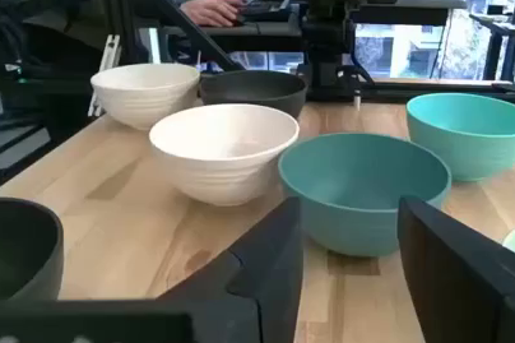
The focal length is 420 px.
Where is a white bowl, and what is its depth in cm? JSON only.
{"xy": [219, 142], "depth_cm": 49.6}
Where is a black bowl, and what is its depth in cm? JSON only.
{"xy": [224, 84], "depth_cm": 61.7}
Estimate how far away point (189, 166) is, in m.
0.371
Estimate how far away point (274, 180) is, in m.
0.419
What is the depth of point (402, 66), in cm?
339.4
